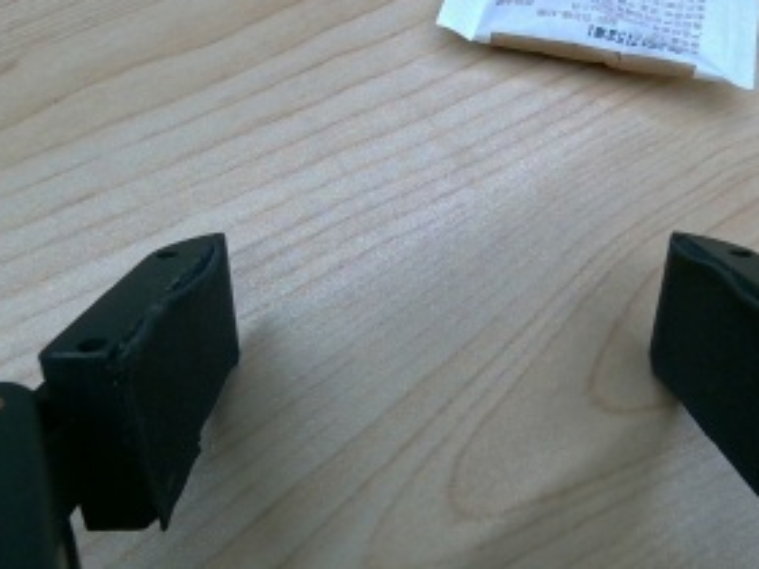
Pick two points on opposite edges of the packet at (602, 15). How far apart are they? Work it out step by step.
Actual size ≈ 6.8 cm
Edge pixels: (443, 4), (757, 26)
Size in pixels = √((757 − 443)² + (26 − 4)²) = 315 px
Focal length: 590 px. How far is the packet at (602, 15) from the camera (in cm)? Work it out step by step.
Distance from the camera = focal length × actual size / size in pixels = 590 × 6.8 / 315 = 12.7 cm
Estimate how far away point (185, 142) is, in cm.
12.1
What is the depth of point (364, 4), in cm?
13.9
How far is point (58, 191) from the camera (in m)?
0.116
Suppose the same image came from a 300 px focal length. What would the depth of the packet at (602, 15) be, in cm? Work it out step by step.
Distance from the camera = focal length × actual size / size in pixels = 300 × 6.8 / 315 = 6.5 cm
